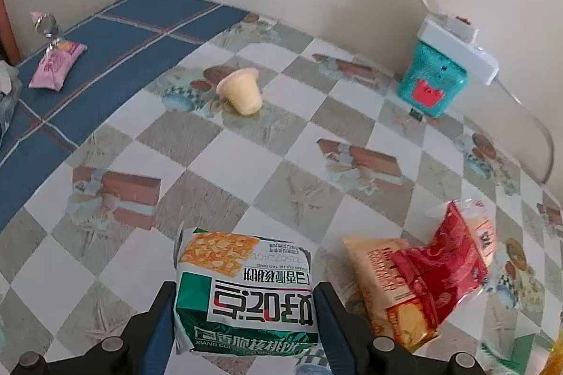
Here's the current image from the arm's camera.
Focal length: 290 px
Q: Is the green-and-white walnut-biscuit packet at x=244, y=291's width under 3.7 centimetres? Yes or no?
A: no
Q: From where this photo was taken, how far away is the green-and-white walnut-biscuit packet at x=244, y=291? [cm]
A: 10.4 centimetres from the camera.
